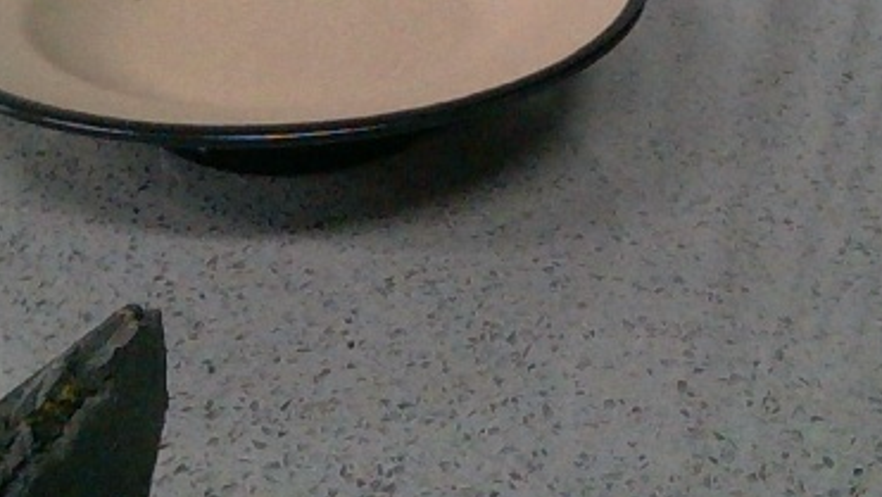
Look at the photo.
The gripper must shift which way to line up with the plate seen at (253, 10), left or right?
left
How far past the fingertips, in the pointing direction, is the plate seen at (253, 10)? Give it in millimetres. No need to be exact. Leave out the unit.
240
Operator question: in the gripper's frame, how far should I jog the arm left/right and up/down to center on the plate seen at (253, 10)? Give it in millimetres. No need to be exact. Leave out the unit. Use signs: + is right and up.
[-81, -66]
